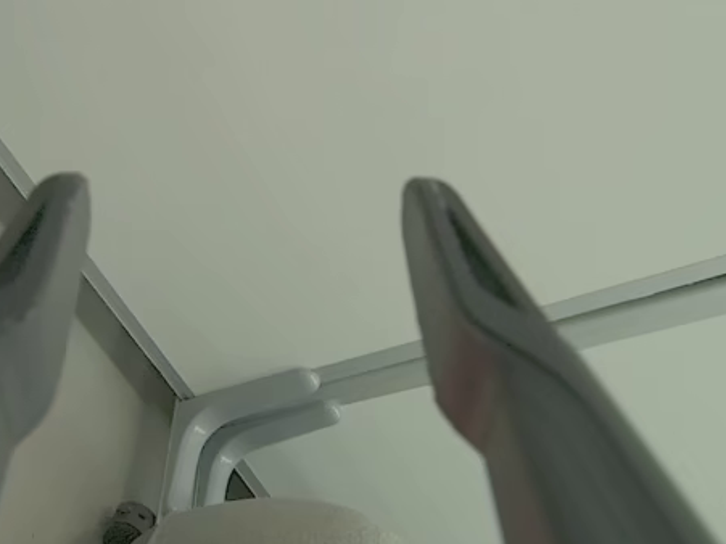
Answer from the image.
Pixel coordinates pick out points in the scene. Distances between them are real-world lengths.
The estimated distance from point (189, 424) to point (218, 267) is 0.226 m.
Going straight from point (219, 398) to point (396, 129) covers 0.422 m.
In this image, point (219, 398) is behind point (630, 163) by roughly 0.185 m.
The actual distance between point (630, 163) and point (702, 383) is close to 0.340 m.
